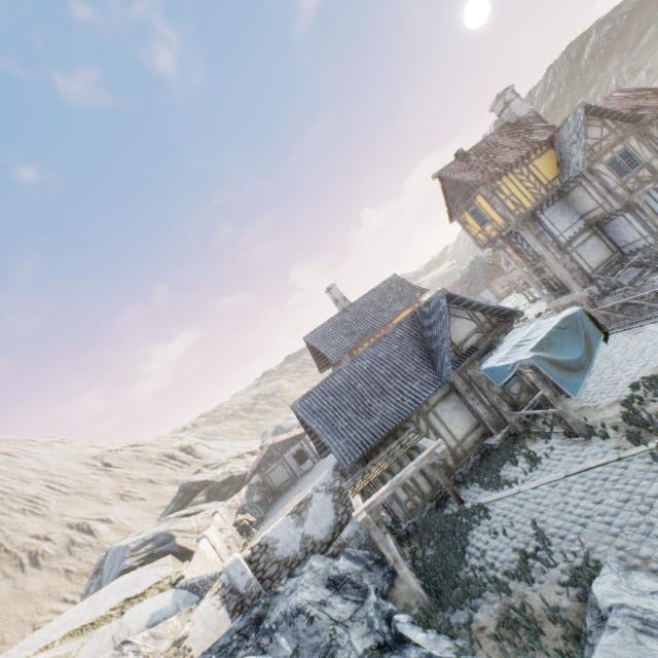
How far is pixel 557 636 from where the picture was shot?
6168 millimetres

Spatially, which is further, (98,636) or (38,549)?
(38,549)

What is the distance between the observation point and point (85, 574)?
41469 millimetres

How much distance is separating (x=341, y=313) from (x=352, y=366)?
1198 cm

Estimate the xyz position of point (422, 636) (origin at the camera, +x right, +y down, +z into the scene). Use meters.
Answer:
(2.20, 7.27, 7.77)

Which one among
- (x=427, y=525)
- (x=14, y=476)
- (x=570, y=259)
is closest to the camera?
(x=427, y=525)

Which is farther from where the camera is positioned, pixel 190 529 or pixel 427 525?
pixel 190 529

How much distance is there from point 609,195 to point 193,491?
4903 cm

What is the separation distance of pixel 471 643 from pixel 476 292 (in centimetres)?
4808

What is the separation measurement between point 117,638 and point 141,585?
30.6 feet

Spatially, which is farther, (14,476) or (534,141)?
(14,476)

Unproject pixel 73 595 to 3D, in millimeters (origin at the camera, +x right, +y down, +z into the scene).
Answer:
(-30092, 31424, 38750)

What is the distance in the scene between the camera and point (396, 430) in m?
13.1

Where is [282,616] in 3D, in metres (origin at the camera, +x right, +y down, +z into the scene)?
(-1.33, 8.15, 9.34)

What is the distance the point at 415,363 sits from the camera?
14.8 metres

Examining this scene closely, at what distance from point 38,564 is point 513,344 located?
62054 mm

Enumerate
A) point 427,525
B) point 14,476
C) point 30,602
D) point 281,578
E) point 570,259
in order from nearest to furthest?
point 427,525, point 281,578, point 570,259, point 30,602, point 14,476

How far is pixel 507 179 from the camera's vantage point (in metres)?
20.6

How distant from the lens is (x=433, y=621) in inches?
325

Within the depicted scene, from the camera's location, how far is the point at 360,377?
1486cm

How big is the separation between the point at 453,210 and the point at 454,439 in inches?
683

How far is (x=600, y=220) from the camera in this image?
20.2 m

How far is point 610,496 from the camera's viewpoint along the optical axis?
315 inches
